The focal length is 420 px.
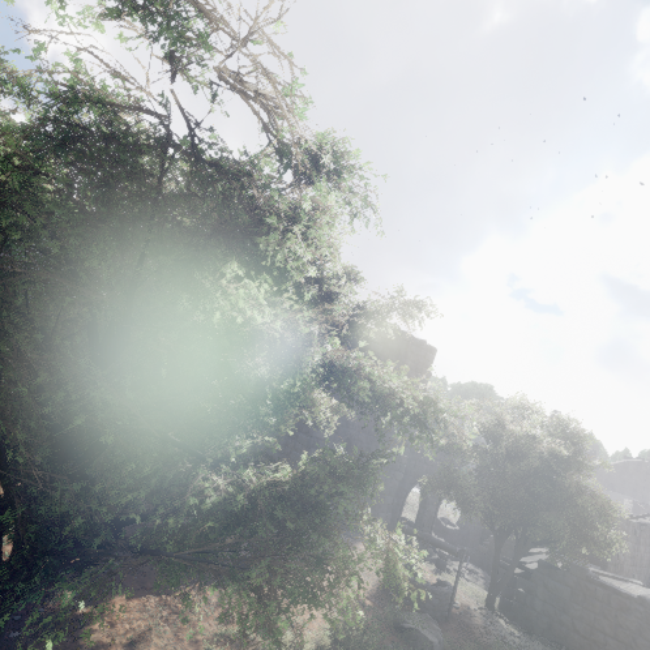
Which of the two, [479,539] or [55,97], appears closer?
[55,97]

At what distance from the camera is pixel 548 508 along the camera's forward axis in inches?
509

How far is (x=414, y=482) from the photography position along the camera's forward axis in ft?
74.8

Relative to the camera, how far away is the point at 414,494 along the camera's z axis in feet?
139

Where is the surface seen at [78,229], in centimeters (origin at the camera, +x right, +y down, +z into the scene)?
(-147, -57, 258)

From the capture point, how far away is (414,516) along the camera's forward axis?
112 feet

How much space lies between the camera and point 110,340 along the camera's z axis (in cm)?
458

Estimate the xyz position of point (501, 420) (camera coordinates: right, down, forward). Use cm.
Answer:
(654, 358, 1504)

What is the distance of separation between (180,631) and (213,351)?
21.0 ft

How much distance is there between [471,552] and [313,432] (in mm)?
17007

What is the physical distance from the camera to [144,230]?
2892 mm

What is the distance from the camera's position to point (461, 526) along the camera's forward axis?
97.3 feet

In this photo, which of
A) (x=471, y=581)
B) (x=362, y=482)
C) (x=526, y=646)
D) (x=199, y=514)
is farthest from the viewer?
(x=471, y=581)

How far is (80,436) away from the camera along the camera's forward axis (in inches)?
158

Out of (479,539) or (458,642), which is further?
(479,539)

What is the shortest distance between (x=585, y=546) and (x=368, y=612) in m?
10.2

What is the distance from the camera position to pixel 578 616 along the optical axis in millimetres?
13195

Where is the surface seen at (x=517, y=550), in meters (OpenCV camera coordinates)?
(7.10, 8.33, 14.87)

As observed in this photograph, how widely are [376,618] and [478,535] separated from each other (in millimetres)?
24545

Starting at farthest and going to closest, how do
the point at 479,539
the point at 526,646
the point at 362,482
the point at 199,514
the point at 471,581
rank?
the point at 479,539, the point at 471,581, the point at 526,646, the point at 362,482, the point at 199,514

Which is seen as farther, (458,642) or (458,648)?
(458,642)

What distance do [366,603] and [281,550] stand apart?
966 cm

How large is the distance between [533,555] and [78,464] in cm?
2170
